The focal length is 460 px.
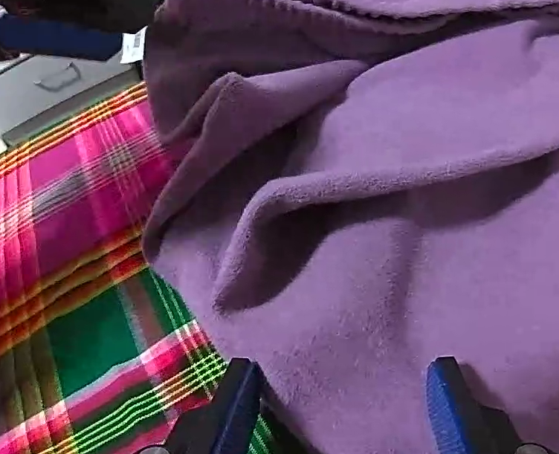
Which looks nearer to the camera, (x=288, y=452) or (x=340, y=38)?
(x=288, y=452)

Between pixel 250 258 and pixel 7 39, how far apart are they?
0.422ft

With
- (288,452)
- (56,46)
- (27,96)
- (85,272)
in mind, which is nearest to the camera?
(288,452)

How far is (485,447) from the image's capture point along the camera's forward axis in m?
0.074

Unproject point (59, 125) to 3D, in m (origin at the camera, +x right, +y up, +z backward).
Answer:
(-0.156, 0.071, -0.290)

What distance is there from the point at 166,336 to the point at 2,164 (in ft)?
0.683

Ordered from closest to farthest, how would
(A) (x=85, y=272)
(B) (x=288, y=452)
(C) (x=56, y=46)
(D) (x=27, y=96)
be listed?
1. (B) (x=288, y=452)
2. (C) (x=56, y=46)
3. (A) (x=85, y=272)
4. (D) (x=27, y=96)

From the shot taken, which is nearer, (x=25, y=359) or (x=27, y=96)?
(x=25, y=359)

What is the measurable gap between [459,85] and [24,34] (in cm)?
17.5

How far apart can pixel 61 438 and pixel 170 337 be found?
5.4 cm

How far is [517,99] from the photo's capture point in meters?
0.162

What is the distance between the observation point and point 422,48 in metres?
0.192

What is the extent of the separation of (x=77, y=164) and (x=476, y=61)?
0.215 meters

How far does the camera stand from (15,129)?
987 millimetres

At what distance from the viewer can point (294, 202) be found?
13.9 cm

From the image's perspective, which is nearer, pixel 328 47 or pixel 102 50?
pixel 102 50

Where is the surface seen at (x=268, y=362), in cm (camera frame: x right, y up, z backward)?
(-0.4, -3.9, -12.9)

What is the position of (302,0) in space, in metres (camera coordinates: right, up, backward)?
(0.007, 0.103, -0.192)

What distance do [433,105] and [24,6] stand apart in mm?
153

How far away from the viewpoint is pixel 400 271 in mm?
138

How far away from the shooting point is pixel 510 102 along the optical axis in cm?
16.1

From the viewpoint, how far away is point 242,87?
6.50 inches

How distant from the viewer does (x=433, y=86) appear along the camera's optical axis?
17.5 cm
